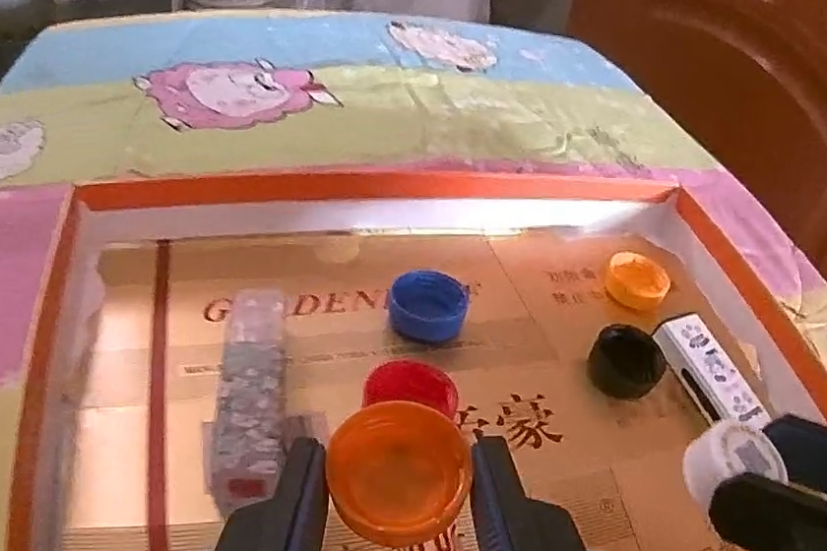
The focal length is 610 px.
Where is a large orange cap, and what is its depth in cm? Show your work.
Pixel: (399, 473)
Endpoints: (399, 400), (399, 549)
Apparent size = 549 - 400 = 149 px
Physical size: about 3.2 cm
Depth = focal length * physical size / apparent size = 610 * 3.2 / 149 = 13.1 cm
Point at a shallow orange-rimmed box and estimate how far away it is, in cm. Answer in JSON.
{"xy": [44, 340], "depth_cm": 17.2}
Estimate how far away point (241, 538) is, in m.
0.088
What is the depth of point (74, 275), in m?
0.208
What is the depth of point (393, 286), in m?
0.229
